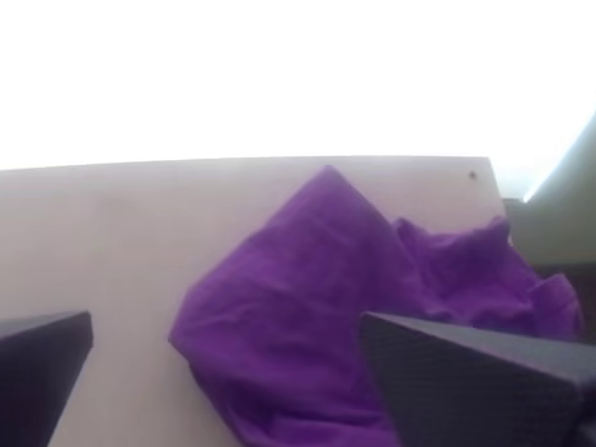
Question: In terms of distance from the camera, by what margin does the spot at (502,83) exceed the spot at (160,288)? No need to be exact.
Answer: 9 inches farther.

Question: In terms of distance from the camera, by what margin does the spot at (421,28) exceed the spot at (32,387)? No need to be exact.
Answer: 15 inches farther.

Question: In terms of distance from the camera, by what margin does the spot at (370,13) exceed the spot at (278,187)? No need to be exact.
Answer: 4 inches farther.

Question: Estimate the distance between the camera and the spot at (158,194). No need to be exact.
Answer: About 13 inches from the camera.

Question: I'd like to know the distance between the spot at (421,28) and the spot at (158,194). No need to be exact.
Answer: It comes to 14 inches.

